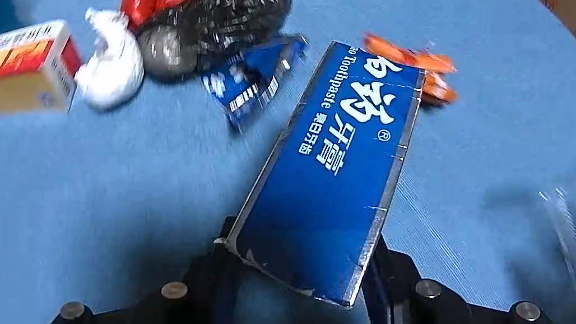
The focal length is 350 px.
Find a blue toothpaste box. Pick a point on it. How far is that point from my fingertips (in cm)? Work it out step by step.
Where the fingertips would meet: at (294, 225), depth ≈ 13.1 cm
Blue toothpaste box: at (342, 156), depth ≈ 10.4 cm
Forward = object depth - fingertip depth = 10.4 - 13.1 = -2.7 cm
Right of the fingertips ≈ 1.5 cm
Down from the fingertips ≈ -2.8 cm
Total distance = √(forward² + right² + down²) = √((-2.7)² + 1.5² + (-2.8)²) = 4.2 cm
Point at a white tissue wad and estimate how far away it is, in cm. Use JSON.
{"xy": [112, 66], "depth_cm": 18.6}
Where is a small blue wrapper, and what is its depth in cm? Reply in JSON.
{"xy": [252, 78], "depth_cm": 19.9}
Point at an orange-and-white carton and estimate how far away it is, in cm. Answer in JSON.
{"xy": [22, 66], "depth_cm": 16.1}
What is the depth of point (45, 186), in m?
0.164
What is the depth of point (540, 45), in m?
0.317
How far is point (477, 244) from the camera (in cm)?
17.3
